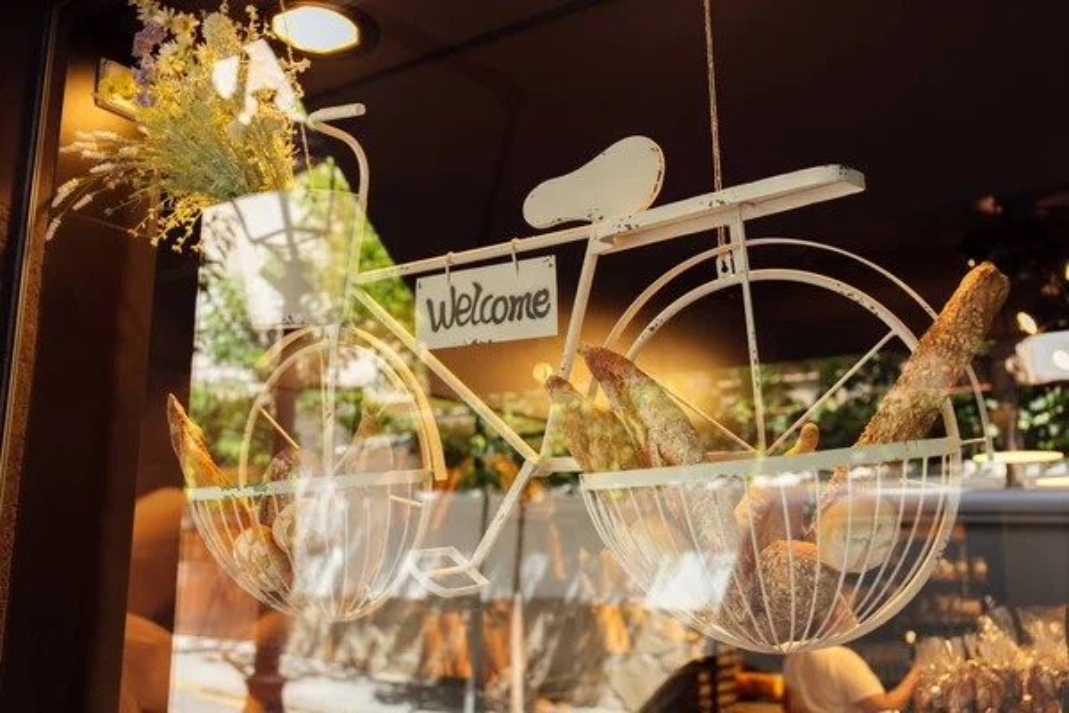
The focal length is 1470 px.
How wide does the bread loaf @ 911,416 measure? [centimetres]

7

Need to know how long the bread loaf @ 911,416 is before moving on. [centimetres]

45

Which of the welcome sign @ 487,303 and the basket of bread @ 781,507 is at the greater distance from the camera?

welcome sign

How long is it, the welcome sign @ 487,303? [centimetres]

23

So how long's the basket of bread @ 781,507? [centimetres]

50

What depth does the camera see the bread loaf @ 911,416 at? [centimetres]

195

